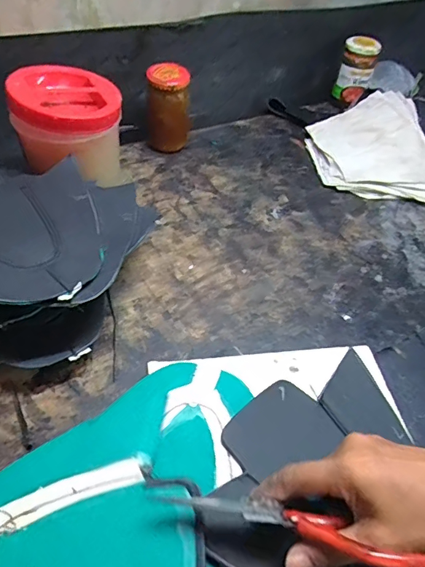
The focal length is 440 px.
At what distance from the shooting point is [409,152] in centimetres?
69.1

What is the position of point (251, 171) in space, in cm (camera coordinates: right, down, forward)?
(6.0, -17.0, 67.8)

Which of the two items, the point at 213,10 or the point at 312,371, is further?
the point at 213,10

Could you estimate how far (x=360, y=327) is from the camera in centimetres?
49.4

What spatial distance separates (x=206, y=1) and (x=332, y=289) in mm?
459

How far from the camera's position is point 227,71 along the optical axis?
0.74 metres

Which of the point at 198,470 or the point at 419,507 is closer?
the point at 419,507

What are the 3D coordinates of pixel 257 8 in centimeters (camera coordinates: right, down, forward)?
(7.1, -42.9, 69.3)

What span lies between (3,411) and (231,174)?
0.45 meters

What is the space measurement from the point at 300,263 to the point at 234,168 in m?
0.21

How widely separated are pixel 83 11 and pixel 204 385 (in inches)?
19.98

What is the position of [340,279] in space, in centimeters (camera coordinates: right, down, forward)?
(15.6, -0.5, 54.0)

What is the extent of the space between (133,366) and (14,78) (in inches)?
13.46

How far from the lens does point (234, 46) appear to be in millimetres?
711

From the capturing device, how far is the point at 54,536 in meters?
0.31

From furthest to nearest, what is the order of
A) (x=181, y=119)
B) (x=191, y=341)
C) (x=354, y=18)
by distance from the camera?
(x=354, y=18), (x=181, y=119), (x=191, y=341)

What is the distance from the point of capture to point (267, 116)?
0.78m

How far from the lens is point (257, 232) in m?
0.59

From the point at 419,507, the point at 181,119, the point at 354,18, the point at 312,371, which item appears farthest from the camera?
the point at 354,18

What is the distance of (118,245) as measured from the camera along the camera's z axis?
427mm

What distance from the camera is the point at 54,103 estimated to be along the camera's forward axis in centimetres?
51.7

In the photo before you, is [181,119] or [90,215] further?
[181,119]

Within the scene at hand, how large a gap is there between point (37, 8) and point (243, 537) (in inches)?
24.24
